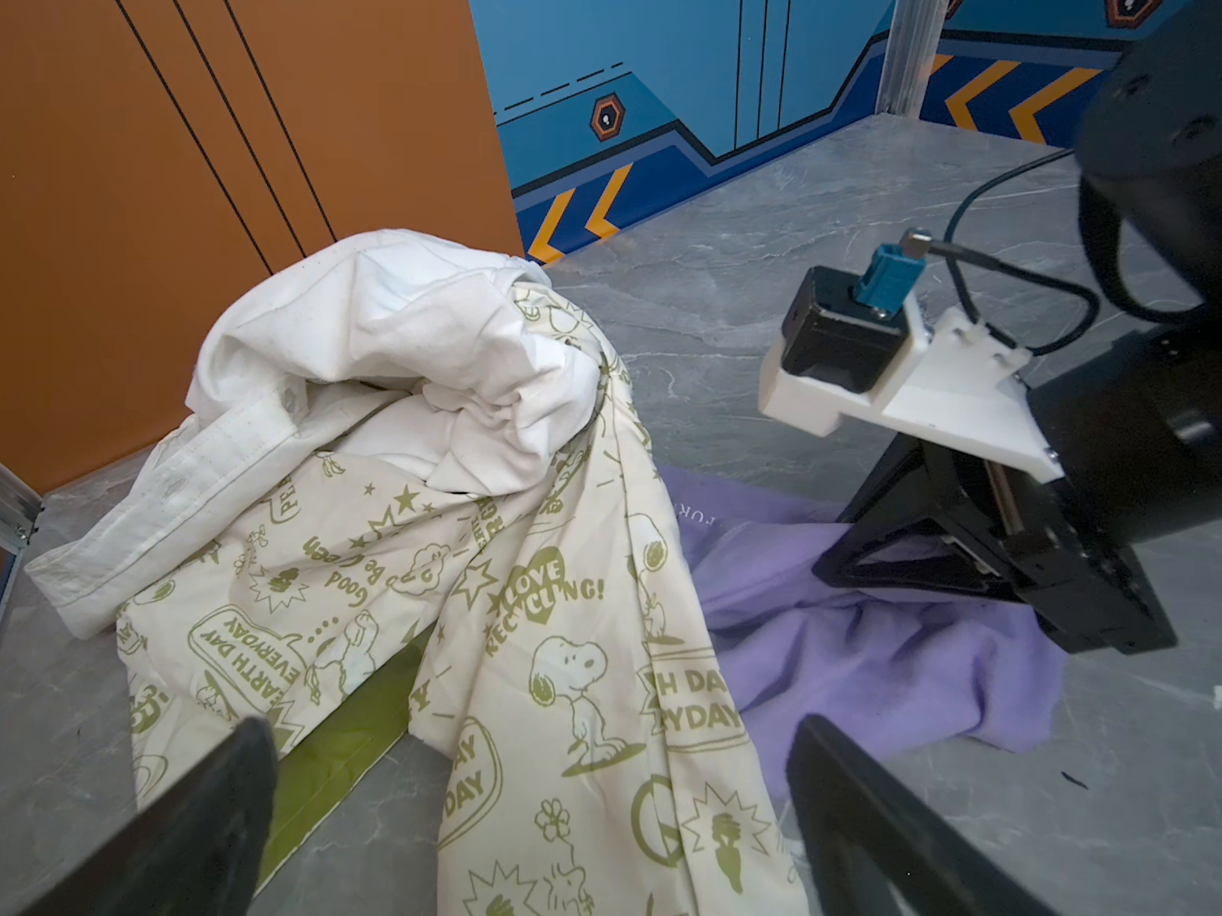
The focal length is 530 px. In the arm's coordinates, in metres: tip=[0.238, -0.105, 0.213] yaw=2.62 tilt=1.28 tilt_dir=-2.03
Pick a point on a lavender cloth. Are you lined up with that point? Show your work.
Lavender cloth: at (919, 668)
Spot straight below the gripper: (616, 903)
Gap right in the picture ~ 0.149 m
Gap up in the picture ~ 0.078 m
Picture right, in the arm's axes = (cos(yaw), sin(yaw)) = (cos(2.62), sin(2.62)) = (-0.867, 0.498)
Picture up, in the arm's axes = (-sin(yaw), cos(yaw)) = (-0.498, -0.867)
Move = gap right * picture right + gap up * picture up = 0.149 * (-0.867, 0.498) + 0.078 * (-0.498, -0.867) = (-0.168, 0.007) m
Target = tip + move = (0.238, -0.105) + (-0.168, 0.007) = (0.070, -0.098) m
Distance to move = sqrt((-0.168)**2 + 0.007**2) = 0.168 m
Lined up (within 0.02 m)? 0.168 >= 0.02, so no
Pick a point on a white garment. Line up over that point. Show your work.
White garment: at (394, 310)
Spot straight below the gripper: (616, 903)
Gap right in the picture ~ -0.066 m
Gap up in the picture ~ 0.177 m
Picture right, in the arm's axes = (cos(yaw), sin(yaw)) = (cos(2.62), sin(2.62)) = (-0.867, 0.498)
Picture up, in the arm's axes = (-sin(yaw), cos(yaw)) = (-0.498, -0.867)
Move = gap right * picture right + gap up * picture up = -0.066 * (-0.867, 0.498) + 0.177 * (-0.498, -0.867) = (-0.031, -0.186) m
Target = tip + move = (0.238, -0.105) + (-0.031, -0.186) = (0.207, -0.291) m
Distance to move = sqrt((-0.031)**2 + (-0.186)**2) = 0.189 m
Lined up before the move (within 0.02 m)? 0.189 >= 0.02, so no
